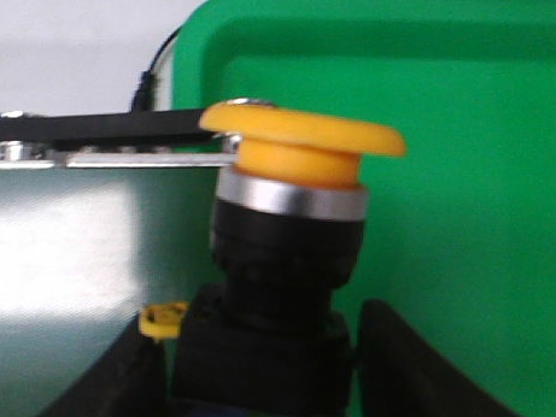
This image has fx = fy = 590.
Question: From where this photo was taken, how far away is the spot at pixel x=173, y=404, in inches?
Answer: 3.1 in

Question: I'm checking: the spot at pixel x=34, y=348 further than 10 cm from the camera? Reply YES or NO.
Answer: YES

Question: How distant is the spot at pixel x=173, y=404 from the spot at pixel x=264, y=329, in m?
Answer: 0.024 m

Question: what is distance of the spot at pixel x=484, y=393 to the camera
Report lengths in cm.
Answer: 8.3 cm

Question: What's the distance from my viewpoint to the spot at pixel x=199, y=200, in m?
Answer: 0.229 m

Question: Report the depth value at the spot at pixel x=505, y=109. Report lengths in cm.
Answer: 32.6 cm

